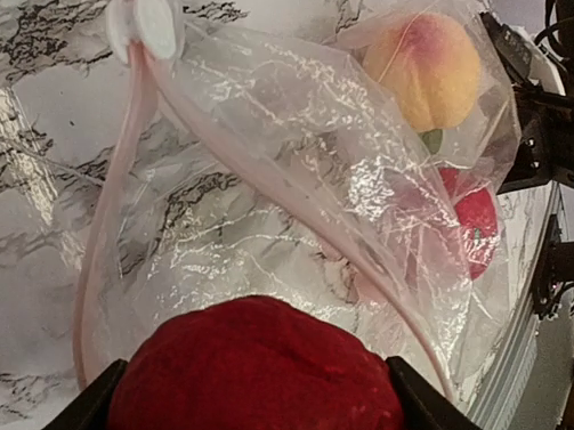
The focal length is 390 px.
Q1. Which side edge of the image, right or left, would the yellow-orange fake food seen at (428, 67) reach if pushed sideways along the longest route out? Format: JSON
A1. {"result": "left"}

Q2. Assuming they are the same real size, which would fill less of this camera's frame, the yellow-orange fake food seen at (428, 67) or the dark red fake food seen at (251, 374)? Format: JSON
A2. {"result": "the yellow-orange fake food"}

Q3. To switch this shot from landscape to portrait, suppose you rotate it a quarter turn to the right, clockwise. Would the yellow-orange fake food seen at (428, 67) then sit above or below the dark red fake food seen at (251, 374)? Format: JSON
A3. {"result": "below"}

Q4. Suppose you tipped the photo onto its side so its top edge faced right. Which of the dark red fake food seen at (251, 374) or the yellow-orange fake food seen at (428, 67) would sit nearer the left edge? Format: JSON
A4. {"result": "the dark red fake food"}

